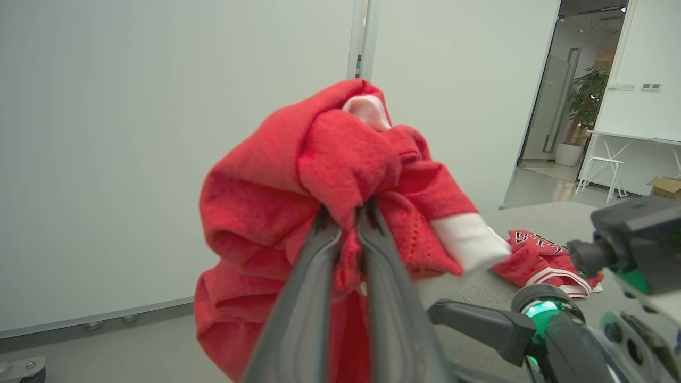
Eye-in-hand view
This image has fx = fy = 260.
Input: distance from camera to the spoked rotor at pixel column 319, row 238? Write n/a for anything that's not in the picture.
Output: n/a
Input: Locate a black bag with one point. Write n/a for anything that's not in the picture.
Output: n/a
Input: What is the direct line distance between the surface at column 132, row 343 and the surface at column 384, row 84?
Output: 1022 mm.
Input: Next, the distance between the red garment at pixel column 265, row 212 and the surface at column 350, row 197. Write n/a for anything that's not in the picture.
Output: 35 mm.
